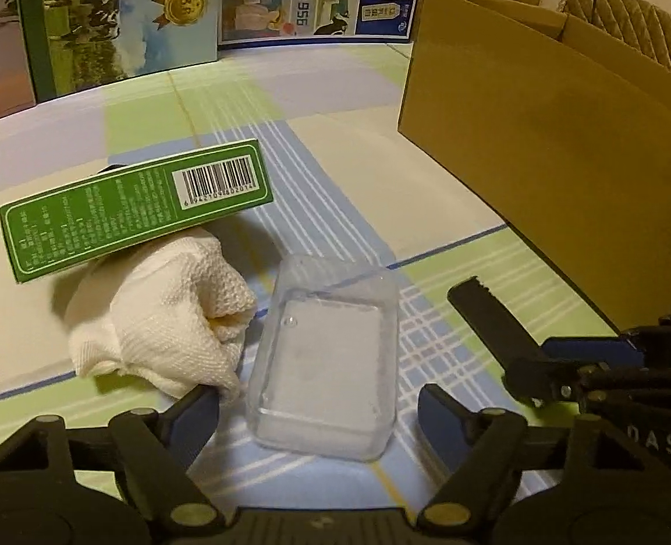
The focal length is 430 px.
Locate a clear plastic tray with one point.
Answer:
(326, 364)

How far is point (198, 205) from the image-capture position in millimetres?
162

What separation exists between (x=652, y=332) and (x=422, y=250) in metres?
0.138

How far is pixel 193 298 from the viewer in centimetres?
14.8

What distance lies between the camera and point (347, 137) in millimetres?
331

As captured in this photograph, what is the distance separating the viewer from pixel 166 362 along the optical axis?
139 mm

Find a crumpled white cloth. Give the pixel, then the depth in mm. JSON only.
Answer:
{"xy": [163, 317], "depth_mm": 138}

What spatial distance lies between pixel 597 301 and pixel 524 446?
0.191 m

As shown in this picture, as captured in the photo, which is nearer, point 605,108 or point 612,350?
point 612,350

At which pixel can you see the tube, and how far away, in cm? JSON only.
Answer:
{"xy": [486, 317], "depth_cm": 21.4}

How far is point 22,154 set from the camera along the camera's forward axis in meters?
0.273

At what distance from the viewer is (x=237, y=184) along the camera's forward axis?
0.170 metres

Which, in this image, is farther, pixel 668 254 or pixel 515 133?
pixel 515 133

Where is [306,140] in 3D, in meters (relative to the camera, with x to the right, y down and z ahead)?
(-0.021, -0.100, 0.320)

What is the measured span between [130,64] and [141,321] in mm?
349

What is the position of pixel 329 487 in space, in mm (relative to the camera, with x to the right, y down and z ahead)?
(-2, 82, 152)

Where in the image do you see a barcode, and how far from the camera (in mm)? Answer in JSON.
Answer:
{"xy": [216, 180], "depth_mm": 166}

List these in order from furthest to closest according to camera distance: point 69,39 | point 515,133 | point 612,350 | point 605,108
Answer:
point 69,39
point 515,133
point 605,108
point 612,350

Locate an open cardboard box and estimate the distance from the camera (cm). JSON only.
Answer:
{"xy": [582, 148], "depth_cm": 20.8}

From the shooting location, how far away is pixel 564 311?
0.234 meters

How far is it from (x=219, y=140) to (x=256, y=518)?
0.963 ft

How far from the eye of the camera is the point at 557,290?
0.246m
